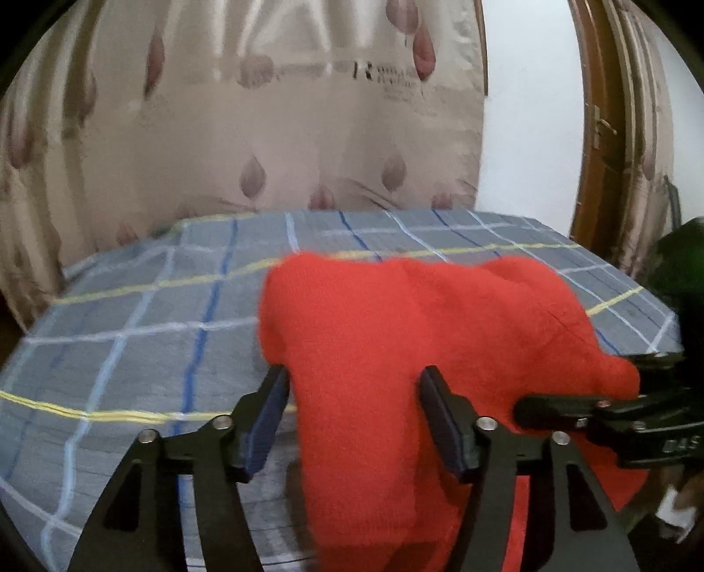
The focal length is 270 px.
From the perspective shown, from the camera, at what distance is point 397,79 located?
15.15 inches

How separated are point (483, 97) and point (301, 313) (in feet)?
2.188

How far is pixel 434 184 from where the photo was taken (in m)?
0.564

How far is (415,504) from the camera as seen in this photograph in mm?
80

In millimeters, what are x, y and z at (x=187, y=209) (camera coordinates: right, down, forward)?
(-342, -181, 465)

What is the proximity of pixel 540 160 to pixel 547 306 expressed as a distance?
0.753m

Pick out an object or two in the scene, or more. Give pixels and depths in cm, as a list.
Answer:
- red garment (396,335): 12.9 cm

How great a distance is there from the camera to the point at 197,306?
26.5 centimetres

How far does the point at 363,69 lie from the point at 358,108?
3.33 inches

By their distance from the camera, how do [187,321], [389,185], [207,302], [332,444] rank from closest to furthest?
[332,444]
[187,321]
[207,302]
[389,185]

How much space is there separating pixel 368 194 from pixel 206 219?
1.116ft

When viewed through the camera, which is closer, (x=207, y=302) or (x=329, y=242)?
(x=207, y=302)

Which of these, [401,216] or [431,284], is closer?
[431,284]

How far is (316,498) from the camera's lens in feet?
0.260

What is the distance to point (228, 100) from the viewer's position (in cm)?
36.7

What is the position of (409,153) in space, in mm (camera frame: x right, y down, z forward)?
(119, -300, 499)

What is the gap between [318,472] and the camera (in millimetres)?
85

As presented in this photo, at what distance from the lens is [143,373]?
0.576 feet
